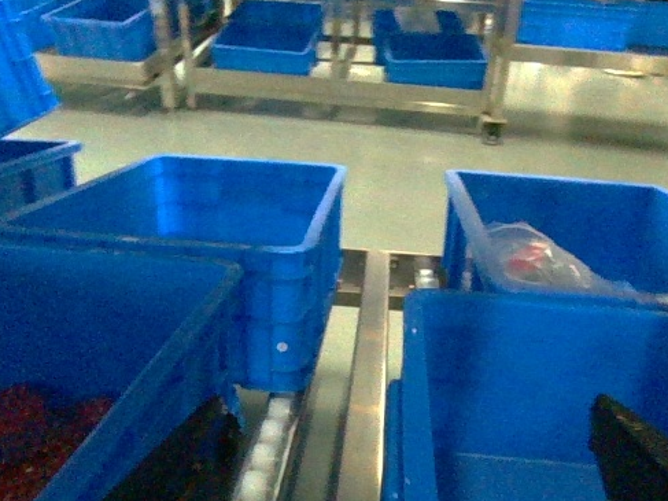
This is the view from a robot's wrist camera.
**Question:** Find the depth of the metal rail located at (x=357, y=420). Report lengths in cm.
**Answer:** 53.7 cm.

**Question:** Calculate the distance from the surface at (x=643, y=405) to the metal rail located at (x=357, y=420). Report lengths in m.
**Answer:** 0.261 m.

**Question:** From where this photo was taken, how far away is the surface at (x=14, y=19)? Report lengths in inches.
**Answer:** 33.2 in.

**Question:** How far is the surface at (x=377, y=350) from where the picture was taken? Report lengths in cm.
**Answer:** 66.7 cm.

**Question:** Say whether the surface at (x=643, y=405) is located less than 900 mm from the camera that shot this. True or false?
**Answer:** True.

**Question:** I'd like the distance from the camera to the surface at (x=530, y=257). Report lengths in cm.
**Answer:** 68.1 cm.

